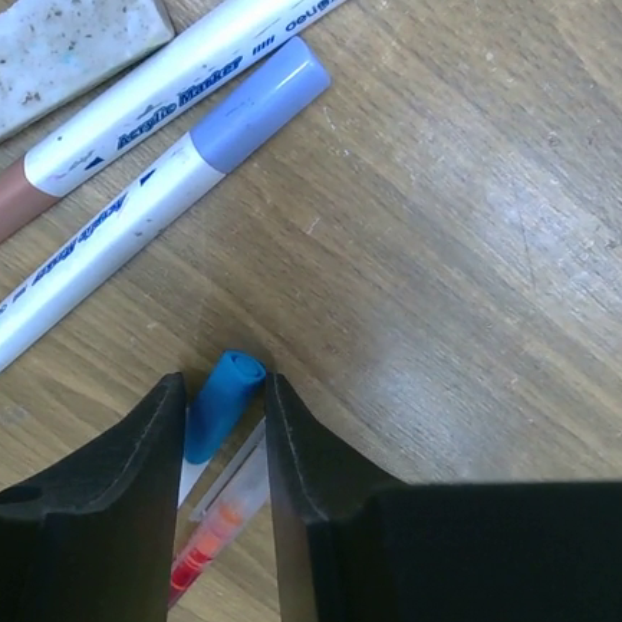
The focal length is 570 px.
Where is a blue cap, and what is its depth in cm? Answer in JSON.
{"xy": [292, 79], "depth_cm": 11.4}
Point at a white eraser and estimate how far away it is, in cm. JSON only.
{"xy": [94, 19], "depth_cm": 11.1}
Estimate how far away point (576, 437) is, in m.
0.15
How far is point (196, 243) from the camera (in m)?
0.14
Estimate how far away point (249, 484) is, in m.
0.16
